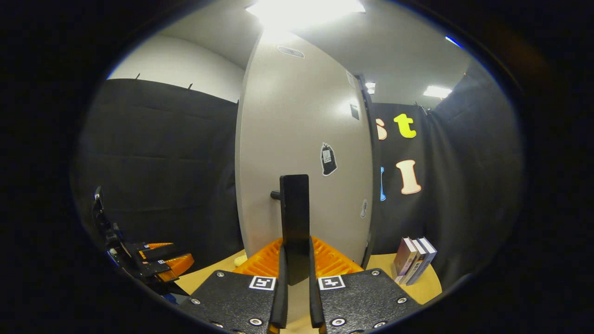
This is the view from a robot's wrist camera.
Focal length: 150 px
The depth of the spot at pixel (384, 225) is 33 in.
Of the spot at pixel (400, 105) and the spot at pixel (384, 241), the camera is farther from the spot at pixel (400, 105).
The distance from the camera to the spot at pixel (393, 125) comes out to 40 in.
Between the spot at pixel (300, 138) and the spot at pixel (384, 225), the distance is 40 in.
